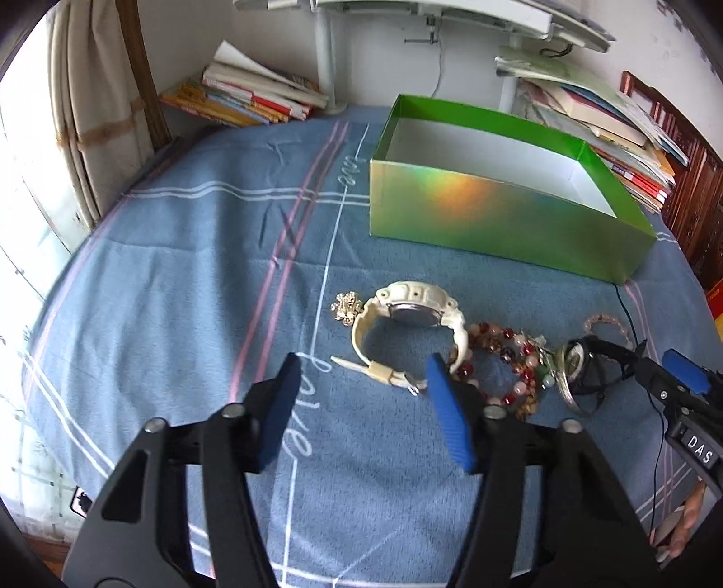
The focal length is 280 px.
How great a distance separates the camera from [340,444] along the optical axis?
13.9cm

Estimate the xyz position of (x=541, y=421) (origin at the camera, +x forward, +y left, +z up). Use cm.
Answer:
(13.7, -11.6, -8.7)

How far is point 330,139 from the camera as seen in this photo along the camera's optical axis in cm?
35.6

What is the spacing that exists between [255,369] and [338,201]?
0.178 m

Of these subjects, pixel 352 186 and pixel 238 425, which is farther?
pixel 352 186

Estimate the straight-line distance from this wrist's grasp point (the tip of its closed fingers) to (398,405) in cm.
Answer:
4.6

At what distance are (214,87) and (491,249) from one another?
492 millimetres

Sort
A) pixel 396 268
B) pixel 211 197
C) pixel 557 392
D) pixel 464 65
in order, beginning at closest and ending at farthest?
1. pixel 557 392
2. pixel 396 268
3. pixel 211 197
4. pixel 464 65

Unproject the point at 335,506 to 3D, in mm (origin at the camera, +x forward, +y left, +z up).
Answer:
(116, 14, -119)

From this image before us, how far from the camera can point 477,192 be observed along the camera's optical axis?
173 mm

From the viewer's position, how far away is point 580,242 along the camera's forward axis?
0.176 meters

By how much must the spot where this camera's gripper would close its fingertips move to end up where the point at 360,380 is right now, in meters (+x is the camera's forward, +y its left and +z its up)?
(0.032, 0.000, -0.022)

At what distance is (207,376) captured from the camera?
0.160 m

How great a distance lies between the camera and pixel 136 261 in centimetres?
22.9

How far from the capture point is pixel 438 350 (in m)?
0.172

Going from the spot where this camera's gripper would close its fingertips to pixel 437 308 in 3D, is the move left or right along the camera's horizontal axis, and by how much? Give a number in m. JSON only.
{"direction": "right", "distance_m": 0.043}

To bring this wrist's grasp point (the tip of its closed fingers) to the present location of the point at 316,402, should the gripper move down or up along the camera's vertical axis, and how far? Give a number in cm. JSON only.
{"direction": "down", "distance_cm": 3.4}

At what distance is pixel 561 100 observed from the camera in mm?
240

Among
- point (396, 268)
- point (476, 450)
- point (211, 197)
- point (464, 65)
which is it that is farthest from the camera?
point (464, 65)

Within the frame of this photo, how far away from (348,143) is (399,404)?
13.07 inches

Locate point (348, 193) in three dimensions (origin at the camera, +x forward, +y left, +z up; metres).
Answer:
(0.275, 0.013, 0.096)

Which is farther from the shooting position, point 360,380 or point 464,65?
point 464,65

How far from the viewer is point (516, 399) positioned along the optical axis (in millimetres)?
144

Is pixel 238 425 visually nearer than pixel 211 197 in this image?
Yes

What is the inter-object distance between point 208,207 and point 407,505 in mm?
319

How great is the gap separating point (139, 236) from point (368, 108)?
466mm

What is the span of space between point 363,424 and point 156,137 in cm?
55.4
